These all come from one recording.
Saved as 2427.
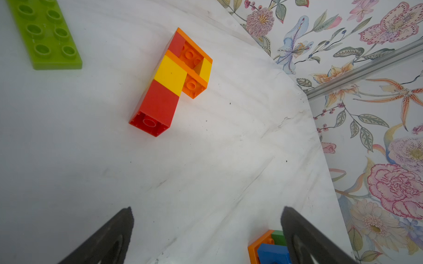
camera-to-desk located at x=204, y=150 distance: 21.5 cm.
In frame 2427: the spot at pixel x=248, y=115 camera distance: 32.1 cm.
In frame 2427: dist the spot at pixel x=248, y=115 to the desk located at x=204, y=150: 14.7 cm.
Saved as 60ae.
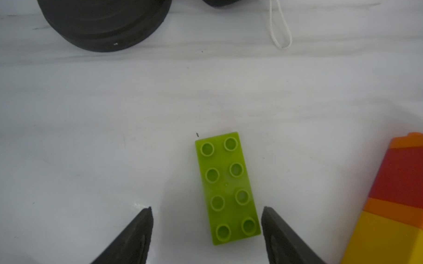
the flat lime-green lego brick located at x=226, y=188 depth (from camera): 10.3 cm.
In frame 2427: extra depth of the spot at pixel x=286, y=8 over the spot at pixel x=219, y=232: 25.7 cm.
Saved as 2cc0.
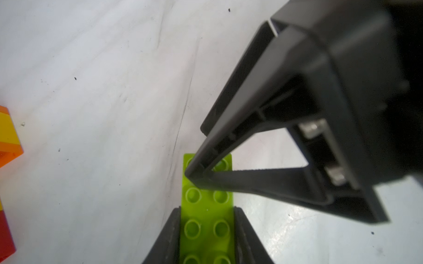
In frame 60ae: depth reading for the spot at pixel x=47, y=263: 10.3 cm.
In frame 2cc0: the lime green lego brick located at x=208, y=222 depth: 8.4 cm.
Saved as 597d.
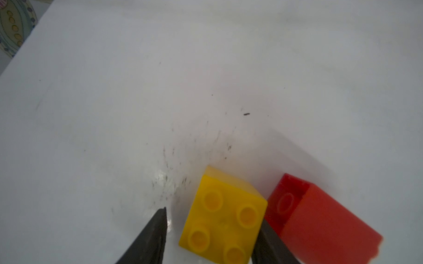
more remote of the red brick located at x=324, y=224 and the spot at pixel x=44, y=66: The spot at pixel x=44, y=66.
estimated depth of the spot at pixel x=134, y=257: 6.1 cm.
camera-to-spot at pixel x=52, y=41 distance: 12.1 cm.
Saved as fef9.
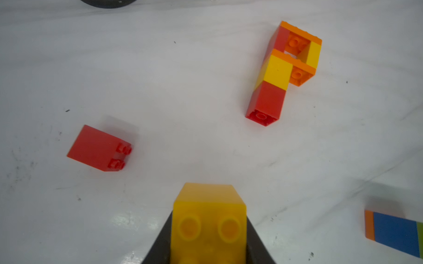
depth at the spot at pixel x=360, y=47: 27.2 cm.
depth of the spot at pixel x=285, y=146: 21.3 cm.
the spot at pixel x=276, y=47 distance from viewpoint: 20.6 cm.
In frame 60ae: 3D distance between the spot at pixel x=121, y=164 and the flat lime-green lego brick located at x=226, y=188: 7.9 cm.
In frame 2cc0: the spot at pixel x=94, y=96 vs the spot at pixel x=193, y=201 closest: The spot at pixel x=193, y=201.
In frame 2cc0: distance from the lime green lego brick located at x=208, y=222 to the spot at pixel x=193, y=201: 1.2 cm.
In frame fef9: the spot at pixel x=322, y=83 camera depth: 24.4 cm.
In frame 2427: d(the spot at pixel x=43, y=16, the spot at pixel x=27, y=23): 1.4 cm.
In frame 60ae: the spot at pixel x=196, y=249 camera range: 10.6 cm.
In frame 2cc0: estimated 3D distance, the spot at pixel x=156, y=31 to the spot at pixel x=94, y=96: 10.6 cm.
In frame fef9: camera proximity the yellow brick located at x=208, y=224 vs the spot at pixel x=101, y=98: The yellow brick located at x=208, y=224.
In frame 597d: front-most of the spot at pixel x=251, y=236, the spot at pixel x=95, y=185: The spot at pixel x=251, y=236.
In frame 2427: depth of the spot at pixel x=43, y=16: 12.4 cm.
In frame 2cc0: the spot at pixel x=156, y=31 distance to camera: 19.3 cm.
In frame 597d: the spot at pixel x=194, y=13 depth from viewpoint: 11.8 cm.
